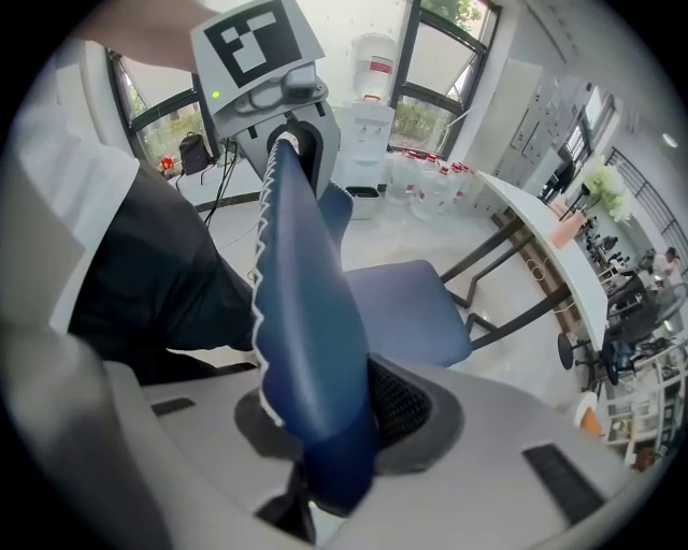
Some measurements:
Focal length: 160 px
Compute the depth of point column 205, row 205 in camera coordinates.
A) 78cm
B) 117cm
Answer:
B)
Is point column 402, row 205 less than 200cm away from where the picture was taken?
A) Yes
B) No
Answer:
A)
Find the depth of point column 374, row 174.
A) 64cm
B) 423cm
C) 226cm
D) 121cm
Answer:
D)
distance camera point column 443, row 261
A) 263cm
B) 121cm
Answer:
B)
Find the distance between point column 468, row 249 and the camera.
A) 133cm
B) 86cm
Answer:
A)
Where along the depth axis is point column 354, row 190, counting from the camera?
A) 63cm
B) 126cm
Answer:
B)
